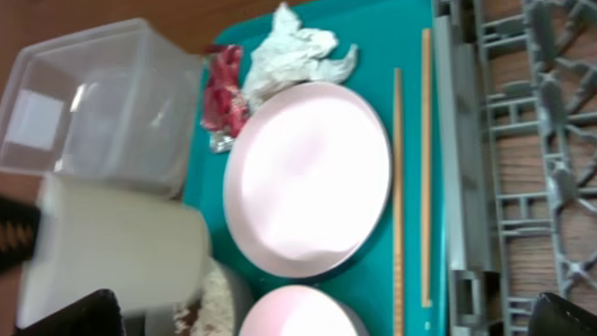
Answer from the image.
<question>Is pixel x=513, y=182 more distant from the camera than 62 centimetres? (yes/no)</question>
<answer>no</answer>
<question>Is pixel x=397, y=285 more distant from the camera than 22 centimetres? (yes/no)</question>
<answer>yes</answer>
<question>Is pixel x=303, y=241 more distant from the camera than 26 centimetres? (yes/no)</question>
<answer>yes</answer>
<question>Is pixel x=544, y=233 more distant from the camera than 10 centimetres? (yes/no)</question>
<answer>yes</answer>
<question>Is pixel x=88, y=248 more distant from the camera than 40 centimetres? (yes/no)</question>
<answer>no</answer>
